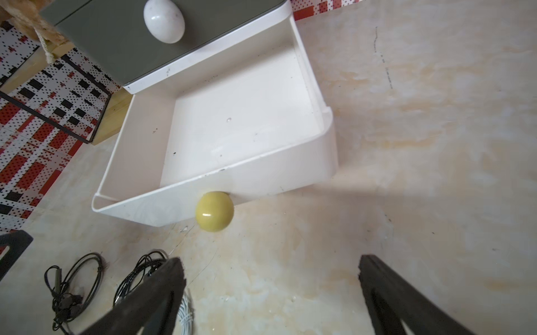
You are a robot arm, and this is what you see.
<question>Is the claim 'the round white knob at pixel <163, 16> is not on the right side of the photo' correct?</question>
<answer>yes</answer>
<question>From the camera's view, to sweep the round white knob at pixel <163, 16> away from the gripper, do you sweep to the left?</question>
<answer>yes</answer>
